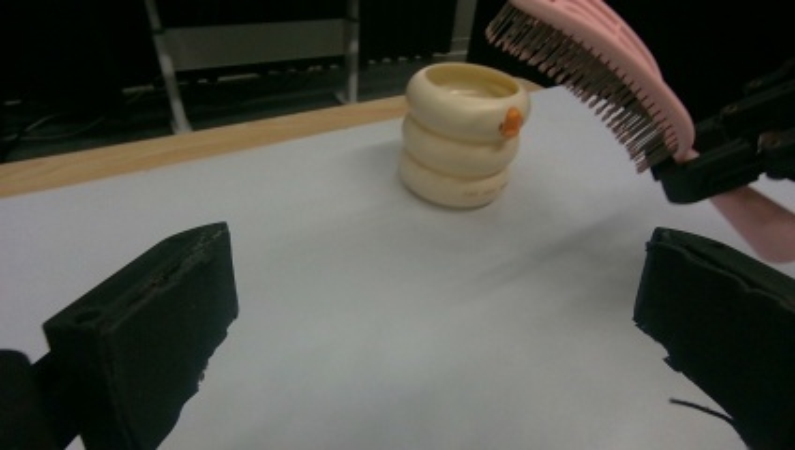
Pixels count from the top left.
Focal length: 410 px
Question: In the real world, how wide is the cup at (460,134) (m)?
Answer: 0.096 m.

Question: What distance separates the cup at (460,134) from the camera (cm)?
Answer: 31.1 cm.

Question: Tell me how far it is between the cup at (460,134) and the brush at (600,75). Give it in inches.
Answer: 4.8 in.

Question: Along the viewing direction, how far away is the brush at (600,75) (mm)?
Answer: 200 mm.

